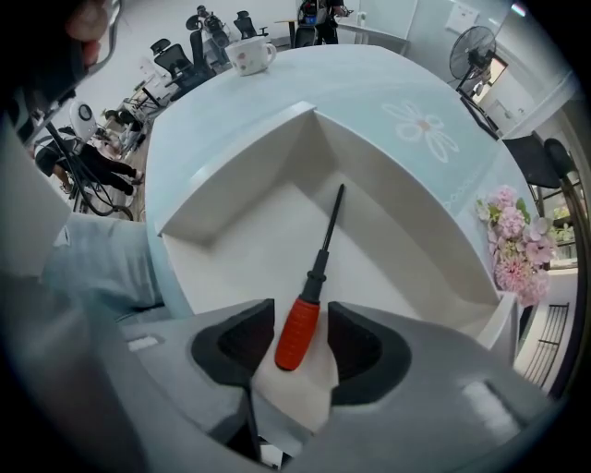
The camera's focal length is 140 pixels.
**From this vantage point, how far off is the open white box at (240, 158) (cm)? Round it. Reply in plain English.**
The camera is separated from the open white box at (240, 158) by 10 cm.

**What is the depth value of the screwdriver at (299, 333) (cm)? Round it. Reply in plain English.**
The distance from the camera to the screwdriver at (299, 333) is 9 cm.

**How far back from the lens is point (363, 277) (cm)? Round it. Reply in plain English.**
In this image, the depth of point (363, 277) is roughly 12 cm.

